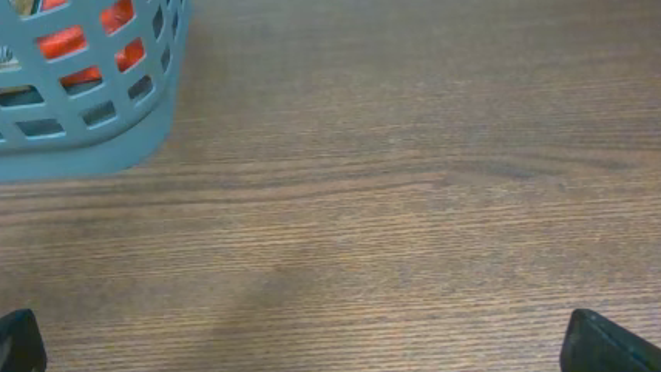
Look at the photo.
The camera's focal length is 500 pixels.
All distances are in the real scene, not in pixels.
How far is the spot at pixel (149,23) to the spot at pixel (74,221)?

11.6 cm

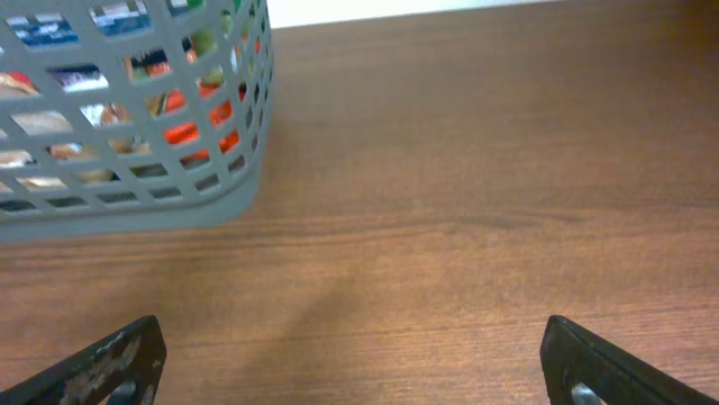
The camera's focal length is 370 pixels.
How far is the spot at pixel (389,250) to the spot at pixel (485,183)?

10.7 cm

